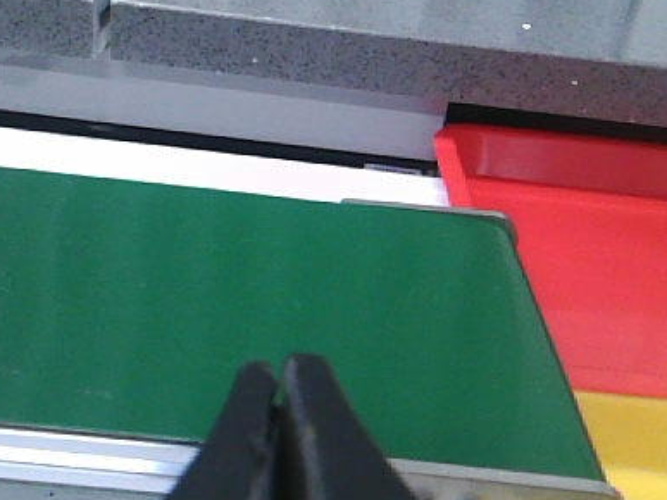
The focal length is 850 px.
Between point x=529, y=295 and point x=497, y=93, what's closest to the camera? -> Between point x=529, y=295 and point x=497, y=93, the one closer to the camera is point x=529, y=295.
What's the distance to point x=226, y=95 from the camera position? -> The camera's distance to point x=226, y=95 comes out to 0.540 metres.
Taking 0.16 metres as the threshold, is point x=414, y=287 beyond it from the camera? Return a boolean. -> true
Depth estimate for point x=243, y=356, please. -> The camera depth at point x=243, y=356 is 0.283 metres.
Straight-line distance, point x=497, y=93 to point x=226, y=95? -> distance from point x=497, y=93 to point x=226, y=95 is roughly 0.170 metres
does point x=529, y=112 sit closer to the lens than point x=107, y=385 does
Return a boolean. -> false
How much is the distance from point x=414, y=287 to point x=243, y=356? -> Point x=414, y=287 and point x=243, y=356 are 0.080 metres apart.
